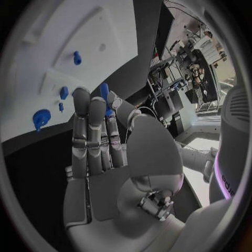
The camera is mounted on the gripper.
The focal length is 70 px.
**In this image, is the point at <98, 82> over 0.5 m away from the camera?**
no

